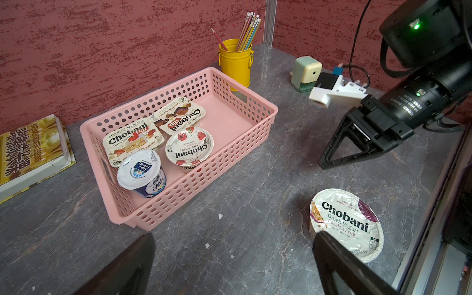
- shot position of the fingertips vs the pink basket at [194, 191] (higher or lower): lower
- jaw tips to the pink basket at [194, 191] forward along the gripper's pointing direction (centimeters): 17.9
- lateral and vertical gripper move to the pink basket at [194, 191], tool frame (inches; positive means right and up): -2.9, -4.9
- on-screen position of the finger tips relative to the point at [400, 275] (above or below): above
